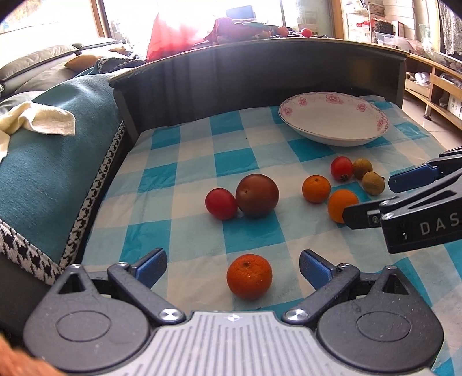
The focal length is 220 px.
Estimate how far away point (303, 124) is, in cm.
31.8
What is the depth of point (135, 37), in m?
1.93
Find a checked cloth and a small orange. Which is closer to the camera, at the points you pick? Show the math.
Checked cloth: at (185, 231), depth ≈ 21.7 cm
Small orange: at (249, 276), depth ≈ 14.5 cm
Compare the depths: 14.5 < 21.7
Closer: small orange
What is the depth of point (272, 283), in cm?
16.4
